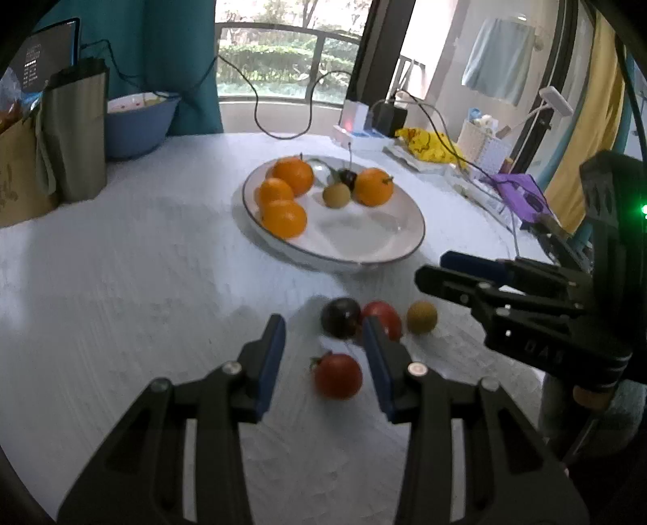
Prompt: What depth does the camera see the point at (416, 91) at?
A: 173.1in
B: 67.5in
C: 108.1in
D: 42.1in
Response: B

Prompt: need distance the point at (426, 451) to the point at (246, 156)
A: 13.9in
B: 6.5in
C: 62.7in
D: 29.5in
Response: A

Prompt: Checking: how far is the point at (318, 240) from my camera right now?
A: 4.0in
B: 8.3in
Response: B

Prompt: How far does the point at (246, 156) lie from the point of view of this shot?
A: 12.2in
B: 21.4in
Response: A

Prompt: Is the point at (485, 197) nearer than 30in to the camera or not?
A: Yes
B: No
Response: A

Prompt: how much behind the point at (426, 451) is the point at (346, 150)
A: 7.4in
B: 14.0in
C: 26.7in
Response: B

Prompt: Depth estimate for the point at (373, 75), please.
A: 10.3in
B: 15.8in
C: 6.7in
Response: B

